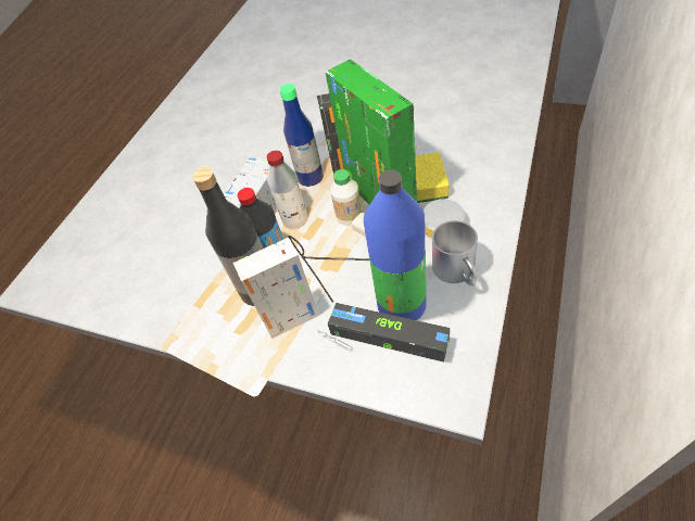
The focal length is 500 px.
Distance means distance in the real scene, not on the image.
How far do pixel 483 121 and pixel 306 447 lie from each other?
1.129m

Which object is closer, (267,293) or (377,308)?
(267,293)

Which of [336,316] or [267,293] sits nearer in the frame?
[267,293]

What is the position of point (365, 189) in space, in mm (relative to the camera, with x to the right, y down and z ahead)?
(37, -145, 1033)

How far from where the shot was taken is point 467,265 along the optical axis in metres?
0.851

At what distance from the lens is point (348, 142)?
979 millimetres

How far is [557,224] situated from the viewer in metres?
2.033

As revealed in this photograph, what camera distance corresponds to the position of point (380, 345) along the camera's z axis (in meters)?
0.857

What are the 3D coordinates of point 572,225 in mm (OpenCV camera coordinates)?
(844, -132, 1892)

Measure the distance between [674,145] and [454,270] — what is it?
389 millimetres

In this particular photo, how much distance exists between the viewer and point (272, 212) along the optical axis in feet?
2.962

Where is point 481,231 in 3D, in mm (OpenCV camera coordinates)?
(260, -56, 980)

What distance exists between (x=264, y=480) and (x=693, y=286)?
4.479 ft

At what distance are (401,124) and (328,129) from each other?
0.235 meters

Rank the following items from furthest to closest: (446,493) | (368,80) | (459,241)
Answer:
1. (446,493)
2. (459,241)
3. (368,80)

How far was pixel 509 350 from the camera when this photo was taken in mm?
1738

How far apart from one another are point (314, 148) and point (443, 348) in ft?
1.654

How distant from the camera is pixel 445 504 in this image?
1478mm

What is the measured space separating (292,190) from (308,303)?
23.3cm

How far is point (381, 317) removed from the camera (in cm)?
85.0

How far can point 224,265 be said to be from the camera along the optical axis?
33.73 inches

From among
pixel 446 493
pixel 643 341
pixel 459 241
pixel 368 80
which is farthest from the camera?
pixel 446 493
